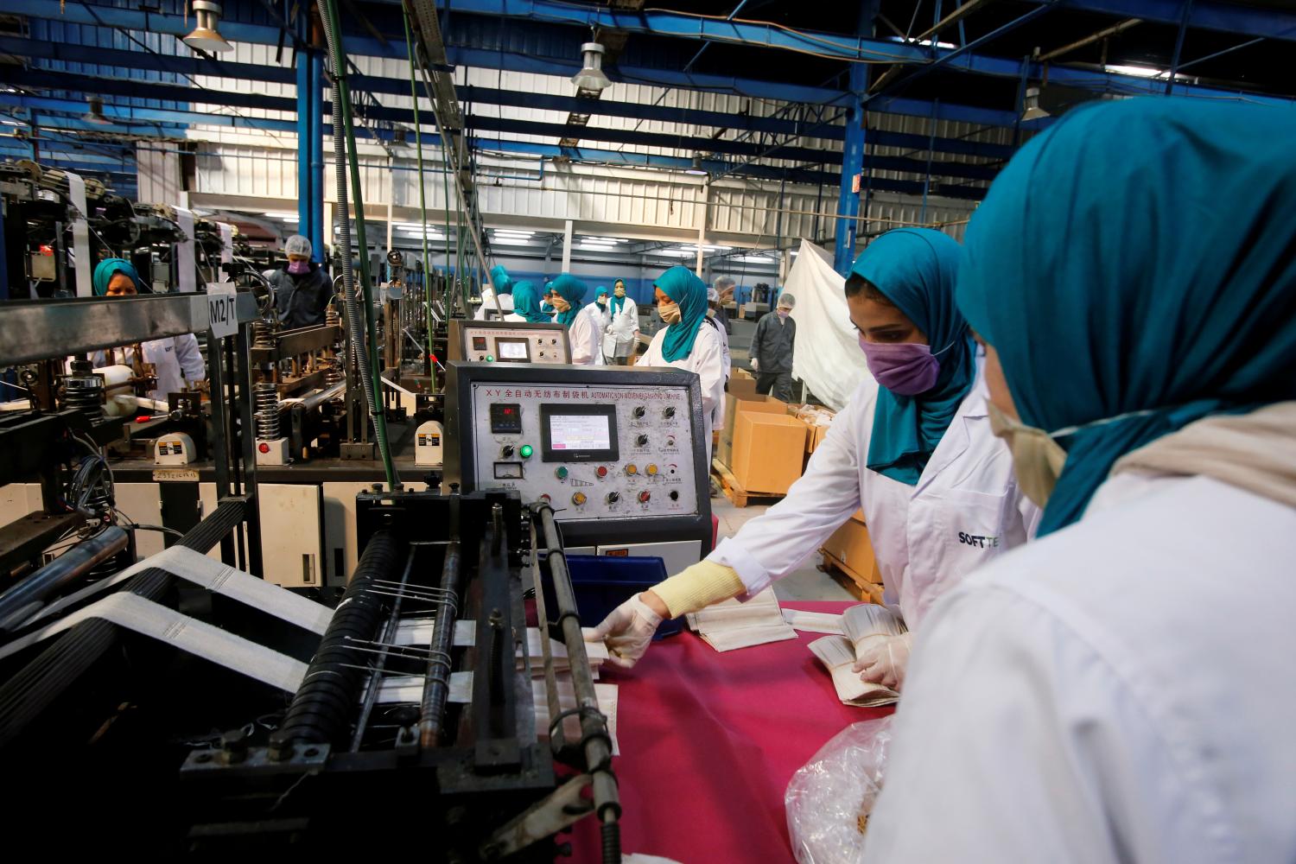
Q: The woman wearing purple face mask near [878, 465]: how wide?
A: 0.39 metres.
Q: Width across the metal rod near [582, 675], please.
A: 0.02 metres.
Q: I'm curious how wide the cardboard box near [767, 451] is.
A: 0.41 metres.
